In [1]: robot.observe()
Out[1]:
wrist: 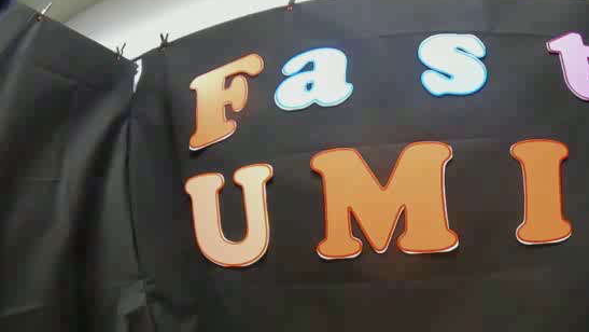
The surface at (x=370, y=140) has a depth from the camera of 89.7 cm.
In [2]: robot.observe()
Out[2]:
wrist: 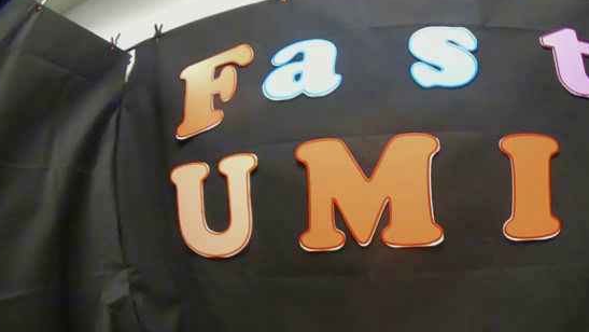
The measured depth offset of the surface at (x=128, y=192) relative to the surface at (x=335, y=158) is 22.7 cm.
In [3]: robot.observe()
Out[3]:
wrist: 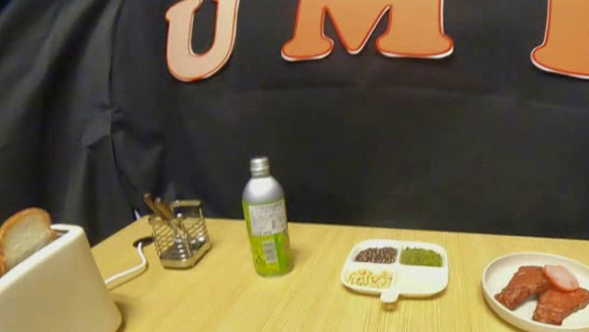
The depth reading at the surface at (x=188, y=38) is 89.6 cm.
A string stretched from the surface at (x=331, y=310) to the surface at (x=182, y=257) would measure 30.0 cm.
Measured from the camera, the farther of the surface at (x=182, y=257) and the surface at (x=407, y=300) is the surface at (x=182, y=257).
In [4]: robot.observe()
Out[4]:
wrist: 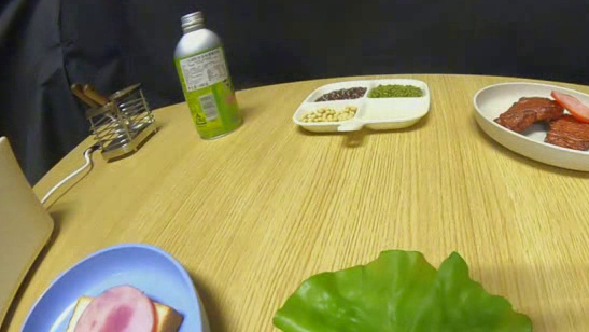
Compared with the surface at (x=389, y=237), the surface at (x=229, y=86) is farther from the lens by 23.8 cm.
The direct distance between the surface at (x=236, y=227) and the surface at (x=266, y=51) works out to 54.4 cm.
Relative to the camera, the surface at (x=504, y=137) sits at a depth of 28.4 cm.
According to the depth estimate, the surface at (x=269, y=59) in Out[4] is 72.6 cm from the camera.
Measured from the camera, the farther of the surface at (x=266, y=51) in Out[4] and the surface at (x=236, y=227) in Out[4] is the surface at (x=266, y=51) in Out[4].
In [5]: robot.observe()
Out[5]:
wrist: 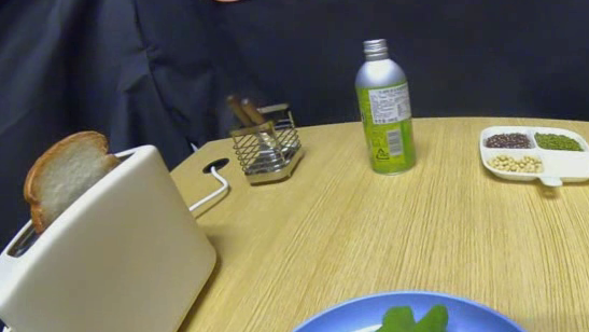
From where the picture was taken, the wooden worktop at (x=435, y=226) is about 33.1 cm away.
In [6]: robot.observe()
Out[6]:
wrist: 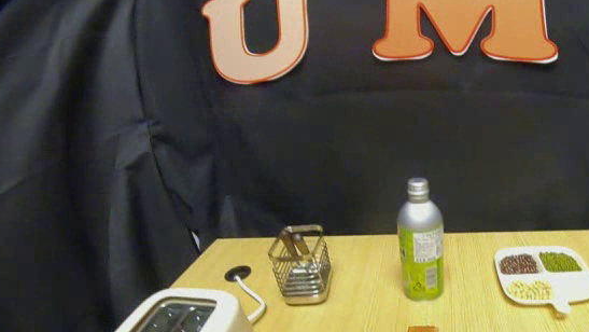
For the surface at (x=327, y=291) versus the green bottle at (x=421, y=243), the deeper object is the surface at (x=327, y=291).
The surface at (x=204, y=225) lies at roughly 101.6 cm from the camera.
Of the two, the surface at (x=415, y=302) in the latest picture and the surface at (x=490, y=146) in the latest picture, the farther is the surface at (x=490, y=146) in the latest picture.
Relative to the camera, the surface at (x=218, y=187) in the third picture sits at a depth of 96.8 cm.
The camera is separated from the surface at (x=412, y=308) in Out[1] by 77.4 cm.
